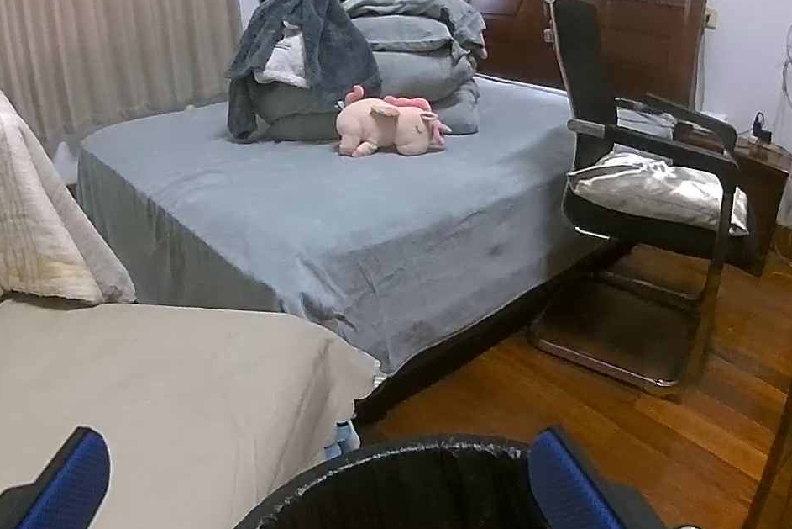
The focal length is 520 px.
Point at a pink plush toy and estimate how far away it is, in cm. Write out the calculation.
Location: (404, 125)
Endpoints: (336, 122), (437, 119)
Apparent size = sqrt((437 - 336)**2 + (122 - 119)**2) = 101 px
True size ~ 27.6 cm
Distance = focal length * true size / apparent size = 520 * 27.6 / 101 = 142.1 cm
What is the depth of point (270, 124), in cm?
165.7
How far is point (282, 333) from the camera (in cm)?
60.5
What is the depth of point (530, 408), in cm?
112.0
